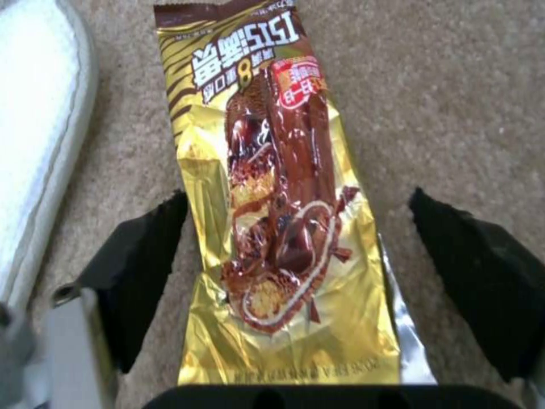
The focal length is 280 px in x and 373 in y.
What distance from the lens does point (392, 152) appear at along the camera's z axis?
124mm
